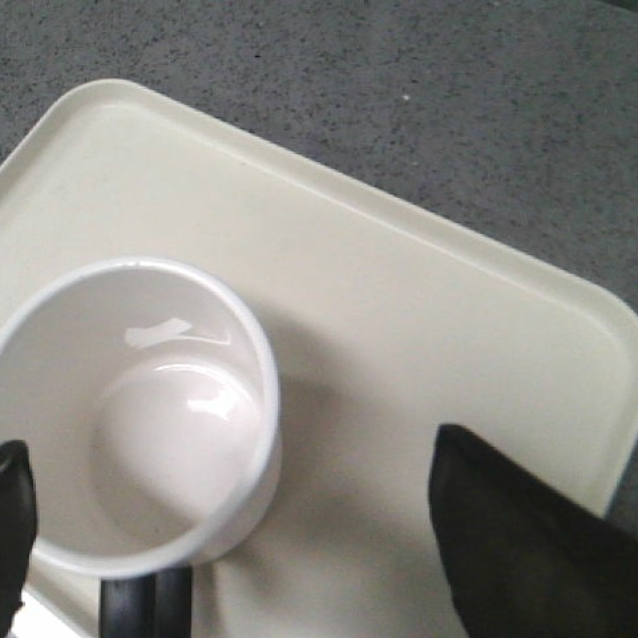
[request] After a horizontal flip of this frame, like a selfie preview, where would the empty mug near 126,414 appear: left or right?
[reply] right
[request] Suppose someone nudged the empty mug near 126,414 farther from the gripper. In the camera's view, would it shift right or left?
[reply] left
